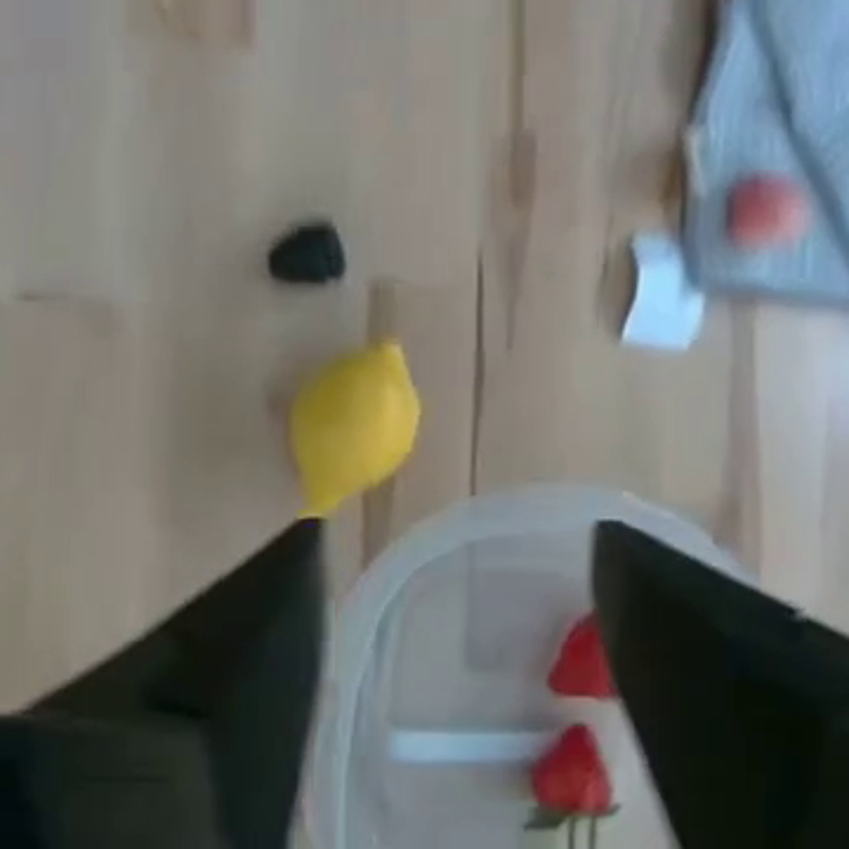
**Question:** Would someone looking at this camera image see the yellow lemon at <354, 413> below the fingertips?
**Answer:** no

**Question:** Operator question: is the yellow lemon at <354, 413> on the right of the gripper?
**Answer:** no

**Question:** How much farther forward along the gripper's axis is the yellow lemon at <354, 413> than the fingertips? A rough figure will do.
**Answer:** 14cm

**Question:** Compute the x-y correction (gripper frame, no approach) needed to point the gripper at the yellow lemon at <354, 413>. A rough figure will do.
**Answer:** 3cm left / 3cm down

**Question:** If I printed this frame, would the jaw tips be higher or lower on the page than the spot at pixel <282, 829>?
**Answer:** higher

